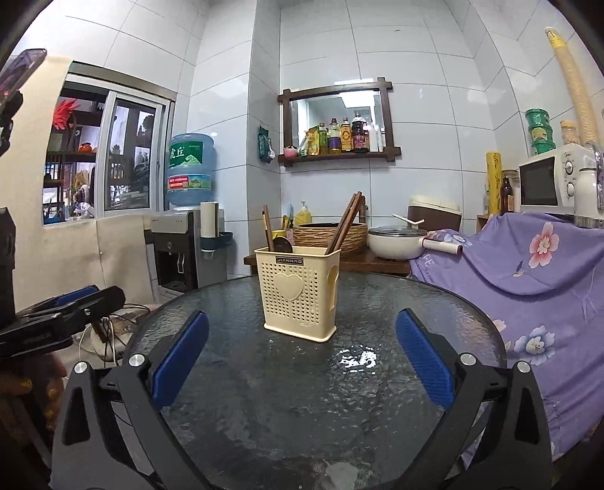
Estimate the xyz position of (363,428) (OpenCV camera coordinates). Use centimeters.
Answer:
(6.6, 19.7, 18.2)

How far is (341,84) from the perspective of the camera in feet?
4.054

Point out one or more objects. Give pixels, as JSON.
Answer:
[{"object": "purple floral cloth", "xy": [529, 271]}]

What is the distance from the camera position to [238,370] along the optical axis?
29.6 cm

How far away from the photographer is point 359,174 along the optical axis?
134.7cm

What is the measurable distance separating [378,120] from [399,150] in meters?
0.247

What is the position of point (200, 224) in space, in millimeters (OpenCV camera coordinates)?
(-483, -93, 1040)

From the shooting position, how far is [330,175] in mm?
1409

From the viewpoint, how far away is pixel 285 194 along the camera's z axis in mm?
1530

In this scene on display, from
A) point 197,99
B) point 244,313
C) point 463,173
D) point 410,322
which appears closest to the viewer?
point 410,322

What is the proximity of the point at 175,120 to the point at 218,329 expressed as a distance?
1385 mm

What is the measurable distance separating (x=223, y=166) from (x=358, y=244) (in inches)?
32.95

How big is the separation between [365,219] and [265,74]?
116.4 cm

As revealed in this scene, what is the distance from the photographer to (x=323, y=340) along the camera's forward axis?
0.375 metres

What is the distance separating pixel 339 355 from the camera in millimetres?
334

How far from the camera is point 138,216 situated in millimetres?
1024

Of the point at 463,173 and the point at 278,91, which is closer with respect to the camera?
the point at 463,173

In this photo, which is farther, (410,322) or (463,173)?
(463,173)
